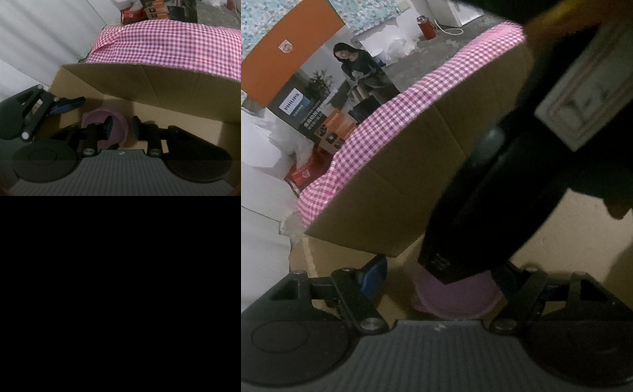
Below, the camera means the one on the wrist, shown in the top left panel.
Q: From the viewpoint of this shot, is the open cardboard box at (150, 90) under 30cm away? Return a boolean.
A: True
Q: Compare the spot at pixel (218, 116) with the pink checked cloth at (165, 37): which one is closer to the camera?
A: The spot at pixel (218, 116)
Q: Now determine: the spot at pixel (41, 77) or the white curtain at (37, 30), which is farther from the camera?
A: The spot at pixel (41, 77)
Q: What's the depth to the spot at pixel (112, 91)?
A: 18.5cm
